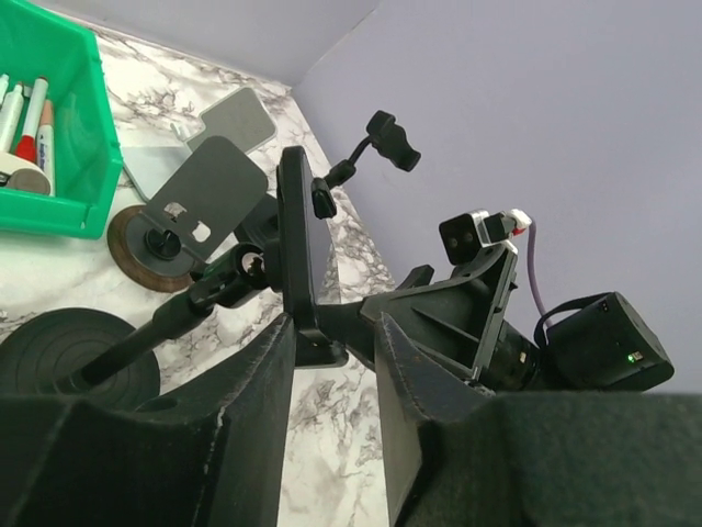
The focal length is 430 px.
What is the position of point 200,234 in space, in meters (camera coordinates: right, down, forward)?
(-0.139, -0.031, 0.385)

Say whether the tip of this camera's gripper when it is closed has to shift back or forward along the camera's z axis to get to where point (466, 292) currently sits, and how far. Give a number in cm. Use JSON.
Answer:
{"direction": "forward", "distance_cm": 13.2}

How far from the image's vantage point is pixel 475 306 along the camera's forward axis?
0.28 metres

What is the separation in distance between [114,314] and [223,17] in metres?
0.46

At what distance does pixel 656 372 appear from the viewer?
0.27 metres

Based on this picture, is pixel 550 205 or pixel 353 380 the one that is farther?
pixel 550 205

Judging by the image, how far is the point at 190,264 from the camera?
43.1 cm

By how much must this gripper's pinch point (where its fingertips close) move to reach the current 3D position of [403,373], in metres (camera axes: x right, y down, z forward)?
(0.017, 0.003, -0.058)

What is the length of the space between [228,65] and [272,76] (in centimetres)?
11.0

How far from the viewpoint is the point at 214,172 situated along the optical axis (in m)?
0.37

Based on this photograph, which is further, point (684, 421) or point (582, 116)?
point (582, 116)

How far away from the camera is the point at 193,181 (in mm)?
367

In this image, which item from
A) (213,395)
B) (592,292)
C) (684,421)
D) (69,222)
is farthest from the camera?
(592,292)

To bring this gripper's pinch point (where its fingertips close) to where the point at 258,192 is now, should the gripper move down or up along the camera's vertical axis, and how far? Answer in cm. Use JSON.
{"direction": "up", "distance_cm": 8.7}

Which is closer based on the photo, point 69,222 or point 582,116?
point 69,222

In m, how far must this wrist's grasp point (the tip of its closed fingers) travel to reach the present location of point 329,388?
0.40

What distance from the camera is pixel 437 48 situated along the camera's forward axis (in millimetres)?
723

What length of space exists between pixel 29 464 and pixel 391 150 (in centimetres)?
46.2

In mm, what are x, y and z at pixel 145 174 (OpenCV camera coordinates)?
(-217, -98, 443)

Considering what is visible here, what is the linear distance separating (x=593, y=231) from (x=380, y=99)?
429mm

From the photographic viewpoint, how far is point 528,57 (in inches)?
26.13

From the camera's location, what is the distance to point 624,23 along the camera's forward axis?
1.970ft

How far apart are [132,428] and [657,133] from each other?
75.2 cm

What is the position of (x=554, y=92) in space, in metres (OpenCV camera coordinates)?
(0.307, -0.271, 0.656)

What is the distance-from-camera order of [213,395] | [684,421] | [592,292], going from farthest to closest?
1. [592,292]
2. [213,395]
3. [684,421]

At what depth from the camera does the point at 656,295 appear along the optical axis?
64.0cm

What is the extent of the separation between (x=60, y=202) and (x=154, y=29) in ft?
1.19
